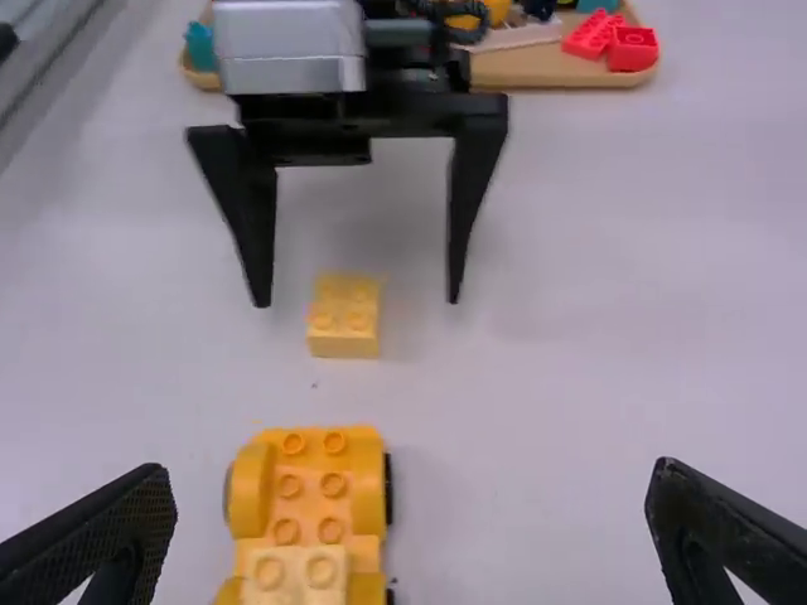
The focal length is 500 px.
**Question:** How much should the claw move across and up or down to aim at the tan tray at <542, 71> (centimetres)?
**Answer:** 10.7 centimeters to the right, 7.2 centimeters up.

